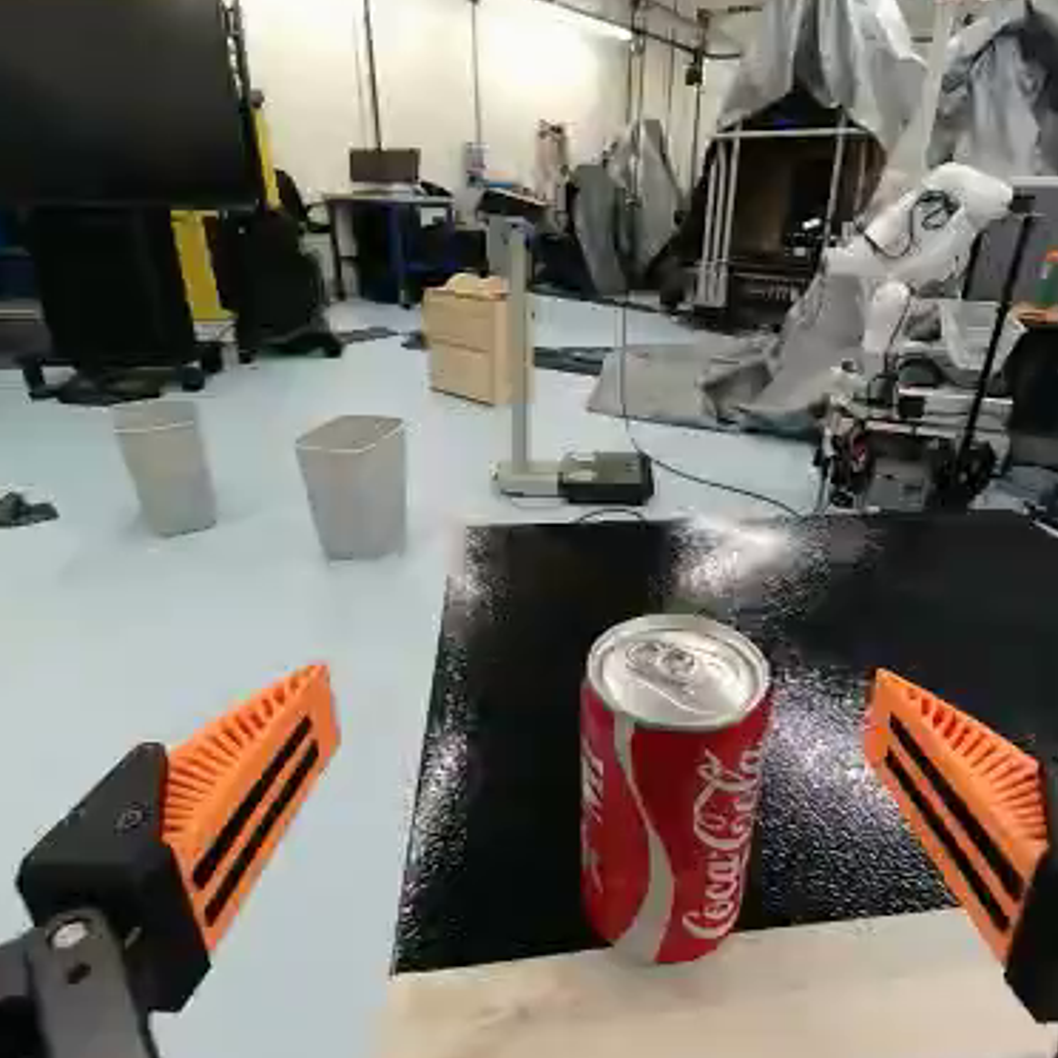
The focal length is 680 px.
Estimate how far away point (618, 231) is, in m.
7.57
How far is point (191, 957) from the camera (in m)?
0.12
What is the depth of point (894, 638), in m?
0.41
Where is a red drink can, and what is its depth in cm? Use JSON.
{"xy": [672, 809], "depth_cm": 19.9}
